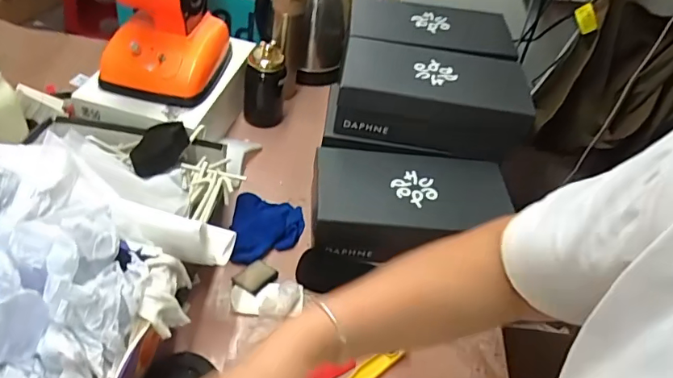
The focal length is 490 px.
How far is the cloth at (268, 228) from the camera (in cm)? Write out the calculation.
Opposite edges: (230, 227), (304, 227)
Actual span ~ 11.8 cm
Span in the image = 304 - 230 = 74 px
Distance = focal length * actual span / span in the image = 490 * 11.8 / 74 = 78.1 cm
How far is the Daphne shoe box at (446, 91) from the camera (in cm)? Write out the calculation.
Opposite edges: (337, 88), (534, 117)
Actual span ~ 33.6 cm
Span in the image = sqrt((534 - 337)**2 + (117 - 88)**2) = 199 px
Distance = focal length * actual span / span in the image = 490 * 33.6 / 199 = 82.7 cm
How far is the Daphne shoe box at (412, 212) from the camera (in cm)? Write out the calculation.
Opposite edges: (312, 192), (513, 212)
Actual span ~ 32.1 cm
Span in the image = sqrt((513 - 312)**2 + (212 - 192)**2) = 202 px
Distance = focal length * actual span / span in the image = 490 * 32.1 / 202 = 77.9 cm
